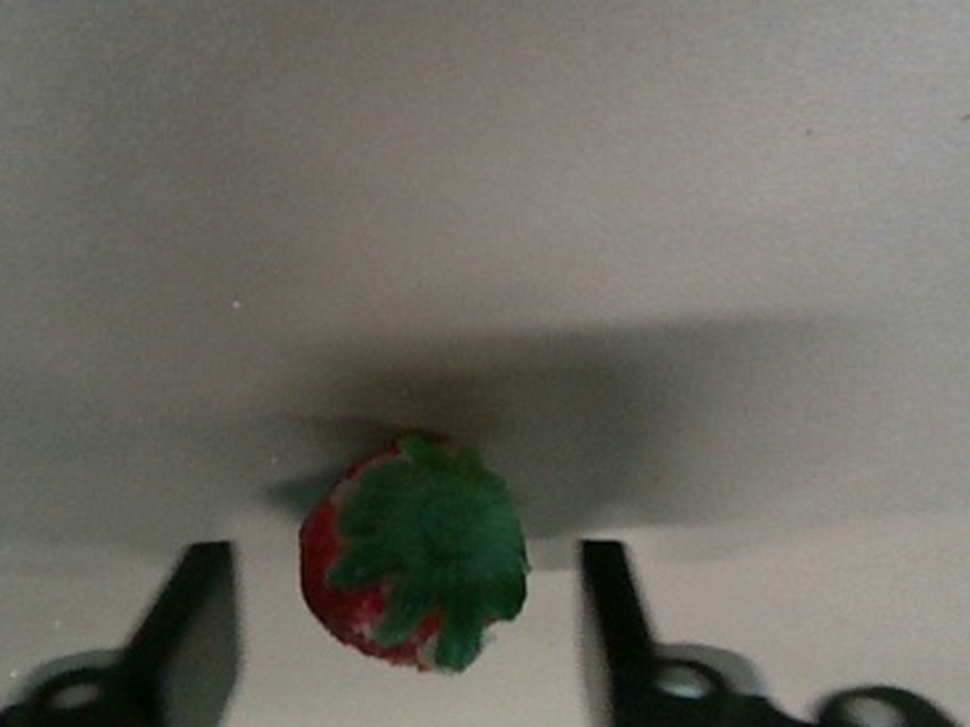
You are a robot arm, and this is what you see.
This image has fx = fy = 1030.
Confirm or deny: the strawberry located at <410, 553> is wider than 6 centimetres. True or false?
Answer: False
